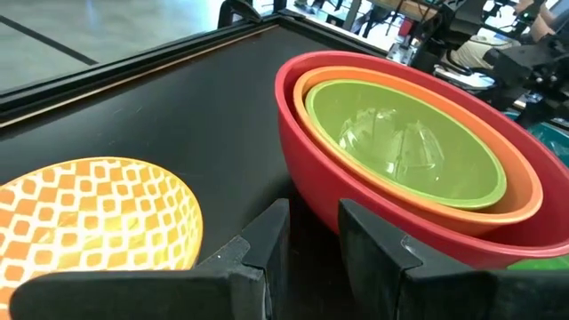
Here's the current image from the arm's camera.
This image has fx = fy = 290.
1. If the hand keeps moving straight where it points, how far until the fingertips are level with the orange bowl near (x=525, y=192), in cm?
Approx. 11 cm
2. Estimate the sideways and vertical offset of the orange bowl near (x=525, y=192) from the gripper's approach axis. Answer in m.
0.18 m right / 0.04 m down
